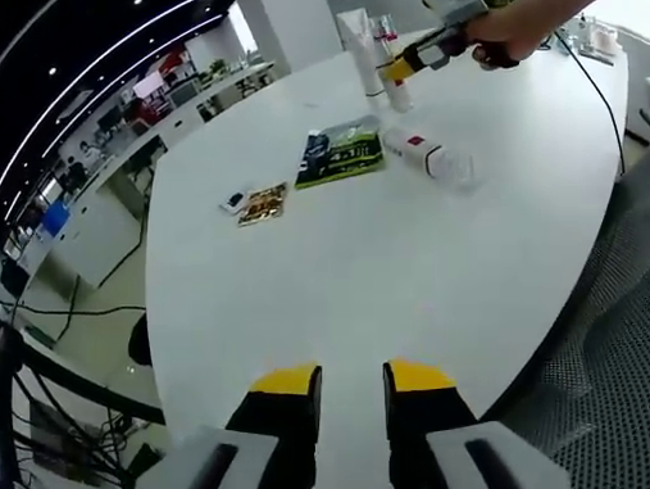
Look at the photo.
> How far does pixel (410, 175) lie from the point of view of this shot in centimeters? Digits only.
27.7
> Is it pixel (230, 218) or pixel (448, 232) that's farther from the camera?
pixel (230, 218)
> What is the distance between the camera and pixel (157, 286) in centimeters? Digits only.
32.1
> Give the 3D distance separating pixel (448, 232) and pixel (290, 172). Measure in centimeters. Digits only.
24.1
